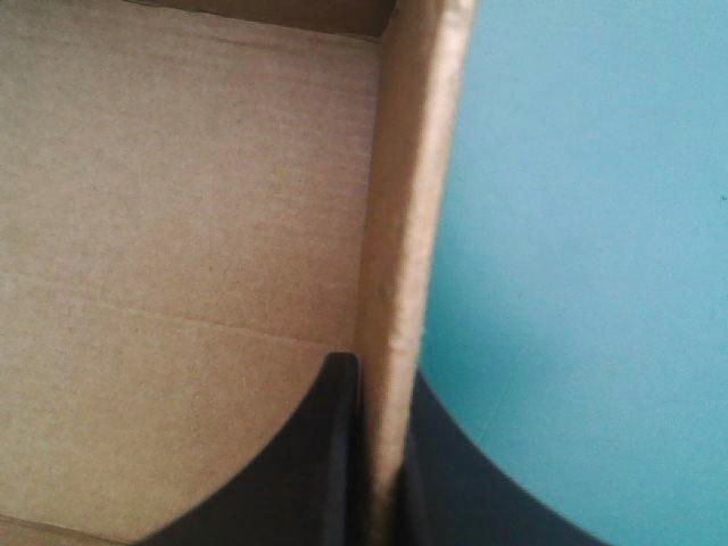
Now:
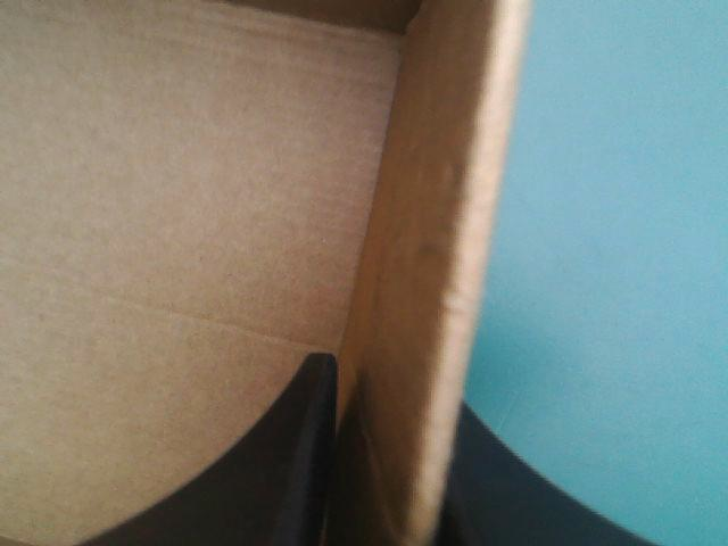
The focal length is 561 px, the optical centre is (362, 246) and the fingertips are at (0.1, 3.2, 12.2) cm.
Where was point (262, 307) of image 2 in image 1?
[270, 310]
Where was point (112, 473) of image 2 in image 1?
[149, 466]
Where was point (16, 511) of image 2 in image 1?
[69, 504]
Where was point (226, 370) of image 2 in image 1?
[242, 369]
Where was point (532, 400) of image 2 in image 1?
[524, 402]
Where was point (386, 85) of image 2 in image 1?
[371, 92]
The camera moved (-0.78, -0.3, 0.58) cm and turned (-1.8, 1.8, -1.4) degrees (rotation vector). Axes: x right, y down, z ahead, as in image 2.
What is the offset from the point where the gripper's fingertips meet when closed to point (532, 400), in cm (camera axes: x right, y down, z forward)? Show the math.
Match in image 1: (524, 402)
Lens distortion: small
Corrected for the turn = (524, 402) rotated by (1.8, -1.8, 1.4) degrees = (500, 386)
Shift in x = 500 - 532 = -32 px
Pixels from centre = 500 - 362 = 138 px
Depth = (focal length · move right - pixels from centre · move ahead) / shift = (561 · (-0.78) - 138 · 0.58) / (-32) = (-437.58 - 80.04) / (-32) = -517.62 / (-32) = 16.2 cm
Right of the camera = (x - centre x) · depth / focal length = (532 - 362) · 16.2 / 561 = 4.9 cm
Down from the camera = (y - centre y) · depth / focal length = (400 - 246) · 16.2 / 561 = 4.4 cm
Offset = (right, down, depth) - fingertips = (4.9, 4.4, 16.2) - (0.1, 3.2, 12.2) = (4.8, 1.2, 4.0) cm
Between the fingers? no
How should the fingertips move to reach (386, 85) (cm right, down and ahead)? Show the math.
Match in image 1: (371, 92)
Lens distortion: small
Corrected for the turn = (371, 92) rotated by (1.8, -1.8, 1.4) degrees = (357, 73)
Shift in x = 357 - 386 = -29 px
Pixels from centre = 357 - 362 = -5 px
Depth = (focal length · move right - pixels from centre · move ahead) / shift = (561 · (-0.78) - (-5) · 0.58) / (-29) = (-437.58 - (-2.9)) / (-29) = -434.68 / (-29) = 15.0 cm
Right of the camera = (x - centre x) · depth / focal length = (386 - 362) · 15.0 / 561 = 0.6 cm
Down from the camera = (y - centre y) · depth / focal length = (85 - 246) · 15.0 / 561 = -4.3 cm
Offset = (right, down, depth) - fingertips = (0.6, -4.3, 15.0) - (0.1, 3.2, 12.2) = (0.5, -7.5, 2.8) cm
Between the fingers? no
